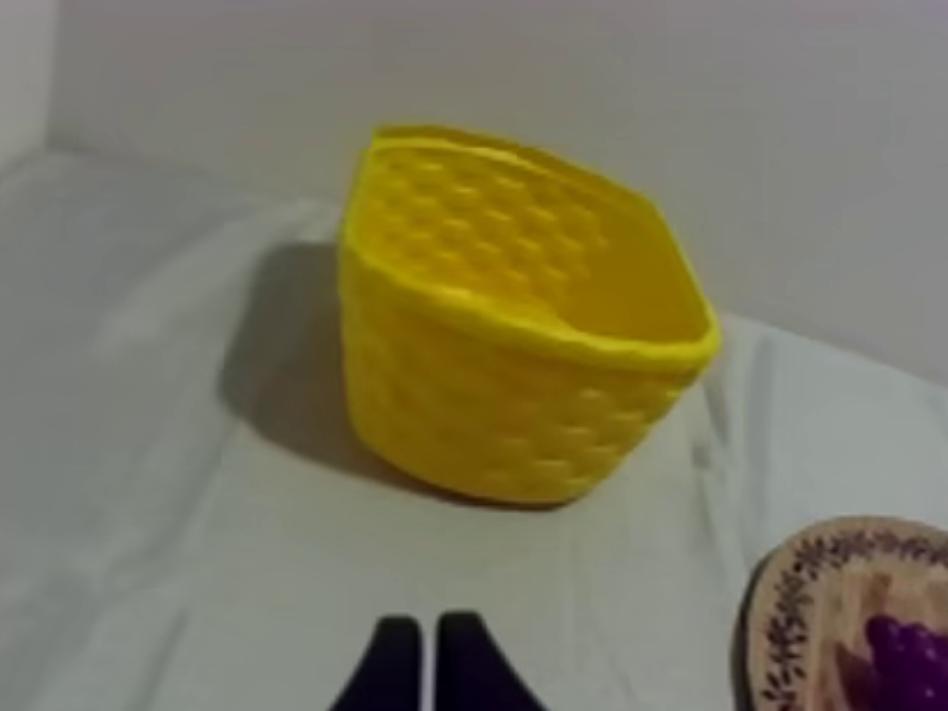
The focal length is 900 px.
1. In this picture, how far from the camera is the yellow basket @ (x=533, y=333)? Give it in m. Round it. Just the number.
0.38
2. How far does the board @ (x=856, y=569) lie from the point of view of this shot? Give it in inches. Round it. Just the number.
18
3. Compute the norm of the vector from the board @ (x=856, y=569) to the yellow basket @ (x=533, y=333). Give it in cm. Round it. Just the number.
25
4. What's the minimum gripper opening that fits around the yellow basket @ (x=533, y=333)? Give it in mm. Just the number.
173
